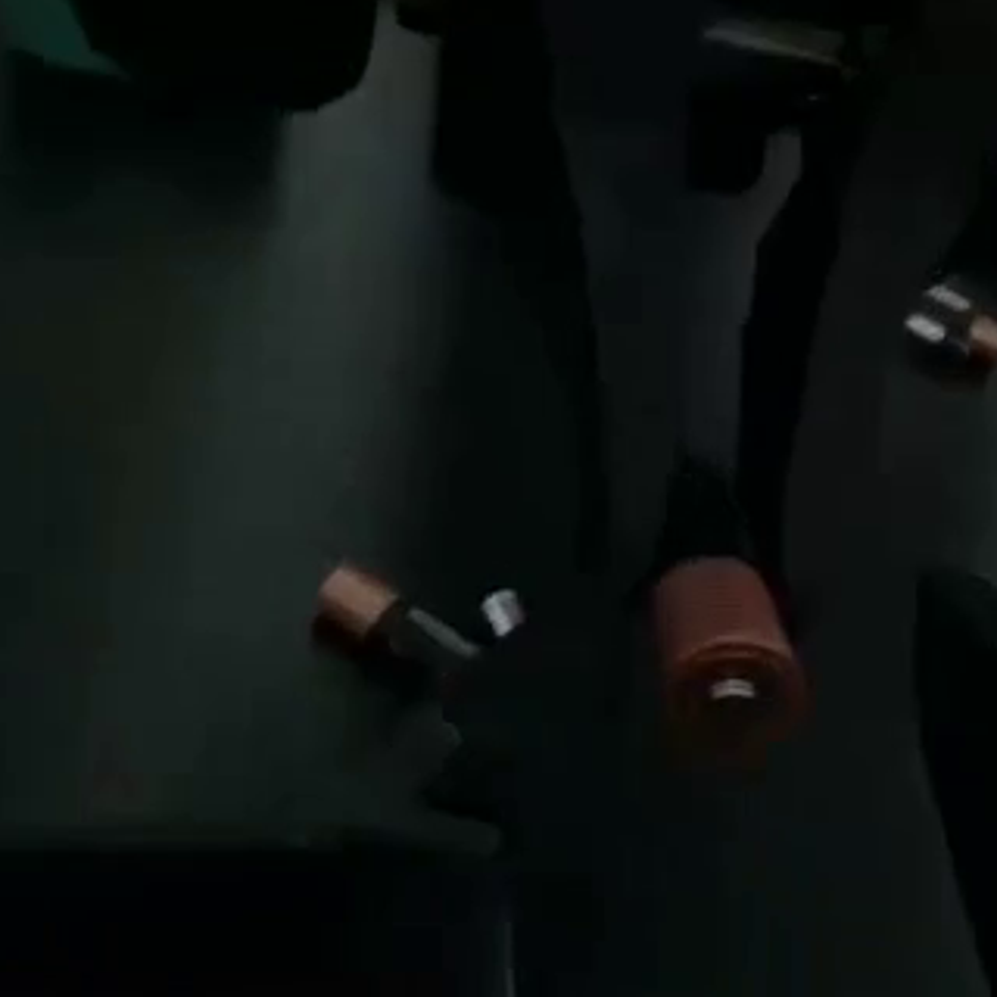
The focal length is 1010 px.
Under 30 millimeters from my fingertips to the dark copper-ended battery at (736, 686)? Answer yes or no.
Yes

